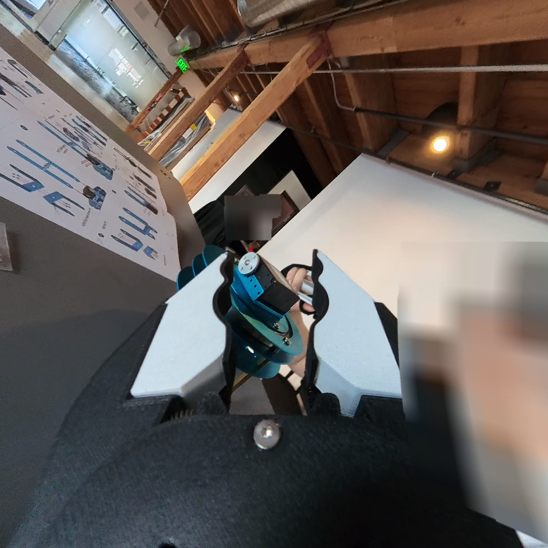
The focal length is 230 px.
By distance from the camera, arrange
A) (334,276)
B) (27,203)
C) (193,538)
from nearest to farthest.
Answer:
(193,538) < (334,276) < (27,203)

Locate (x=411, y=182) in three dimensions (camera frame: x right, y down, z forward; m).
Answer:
(1.543, -1.030, 2.588)

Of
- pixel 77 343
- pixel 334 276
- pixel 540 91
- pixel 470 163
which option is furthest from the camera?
pixel 470 163

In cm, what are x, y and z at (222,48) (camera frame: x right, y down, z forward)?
(-105.1, -457.0, 466.3)

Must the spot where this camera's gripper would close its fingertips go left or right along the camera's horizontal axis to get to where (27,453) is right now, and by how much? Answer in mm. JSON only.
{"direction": "left", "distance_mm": 93}

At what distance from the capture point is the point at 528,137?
154.8 centimetres

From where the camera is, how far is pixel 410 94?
2587mm

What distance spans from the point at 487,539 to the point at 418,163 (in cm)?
342.2

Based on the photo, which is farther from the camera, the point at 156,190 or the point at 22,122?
the point at 156,190

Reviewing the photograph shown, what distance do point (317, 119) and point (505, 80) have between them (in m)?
3.26

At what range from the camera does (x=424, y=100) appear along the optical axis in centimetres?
250.2

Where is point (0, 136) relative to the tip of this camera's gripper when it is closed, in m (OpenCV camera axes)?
(-0.233, -0.104, 0.044)

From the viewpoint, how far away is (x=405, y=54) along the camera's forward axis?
230.8cm

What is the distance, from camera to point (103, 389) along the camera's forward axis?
6.3 centimetres

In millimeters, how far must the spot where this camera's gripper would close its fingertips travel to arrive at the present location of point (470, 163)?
3045

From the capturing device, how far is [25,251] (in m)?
0.14

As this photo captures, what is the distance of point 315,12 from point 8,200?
139.64 inches

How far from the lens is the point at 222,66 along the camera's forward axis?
475.9 cm

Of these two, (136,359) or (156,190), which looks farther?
(156,190)

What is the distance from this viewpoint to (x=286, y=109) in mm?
4676

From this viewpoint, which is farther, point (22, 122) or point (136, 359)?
point (22, 122)

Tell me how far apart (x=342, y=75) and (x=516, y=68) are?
2432 mm

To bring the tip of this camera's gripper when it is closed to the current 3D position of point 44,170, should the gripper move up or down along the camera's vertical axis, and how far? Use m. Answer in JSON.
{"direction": "up", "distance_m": 0.081}

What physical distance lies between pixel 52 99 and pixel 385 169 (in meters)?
3.23

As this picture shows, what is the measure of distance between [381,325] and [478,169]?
10.392 ft

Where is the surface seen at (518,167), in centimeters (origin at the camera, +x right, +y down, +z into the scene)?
(223.1, -97.4, 210.1)

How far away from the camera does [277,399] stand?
1.49 meters
